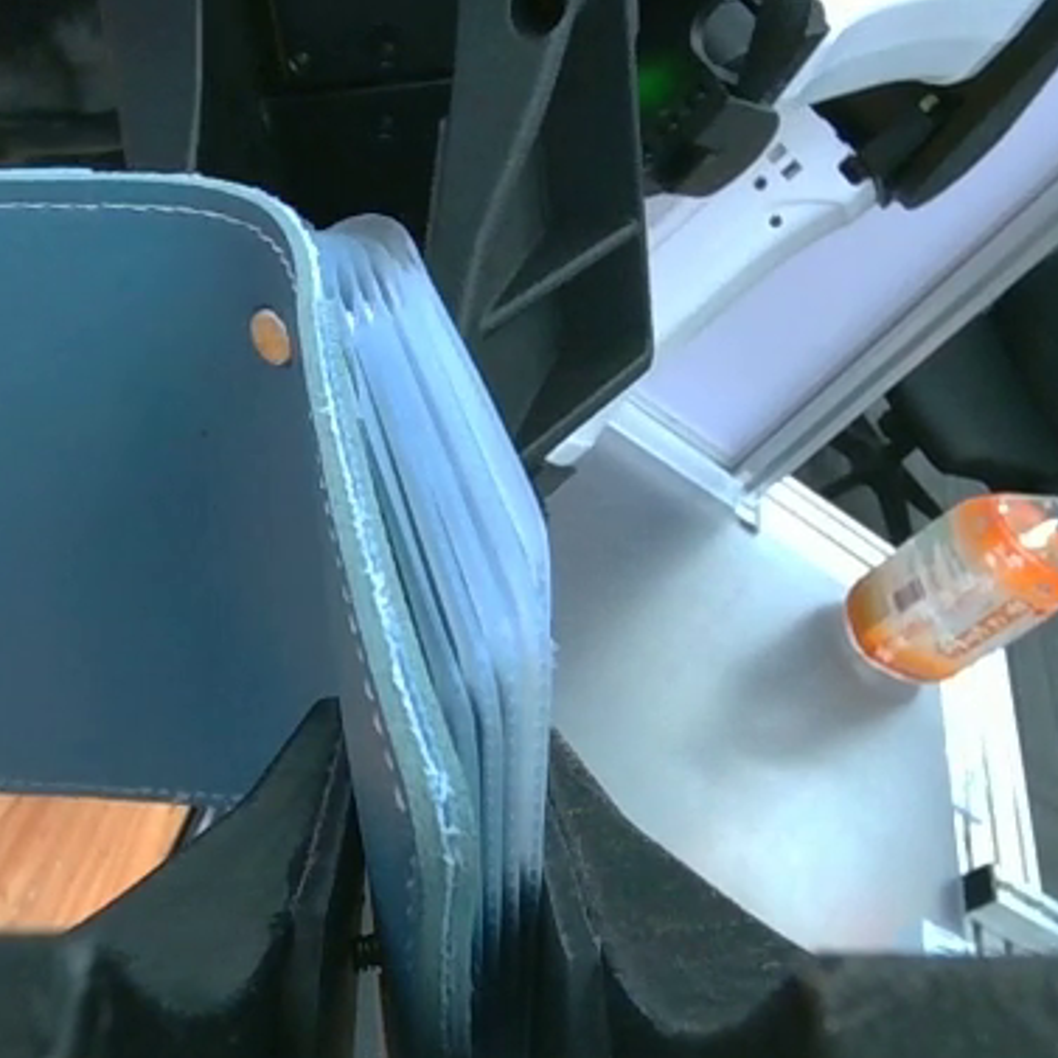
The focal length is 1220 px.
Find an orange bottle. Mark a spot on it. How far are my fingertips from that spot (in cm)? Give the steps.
Where the fingertips would meet: pixel (453, 725), depth ≈ 14.9 cm
Orange bottle: pixel (978, 576), depth ≈ 84.9 cm
Forward = object depth − fingertip depth = 84.9 − 14.9 = 70.0 cm
Right of the fingertips ≈ 36.5 cm
Down from the fingertips ≈ -1.7 cm
Total distance = √(forward² + right² + down²) = √(70.0² + 36.5² + (-1.7)²) = 79.0 cm
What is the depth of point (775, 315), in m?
0.879
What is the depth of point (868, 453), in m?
2.619
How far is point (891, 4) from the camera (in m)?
0.388
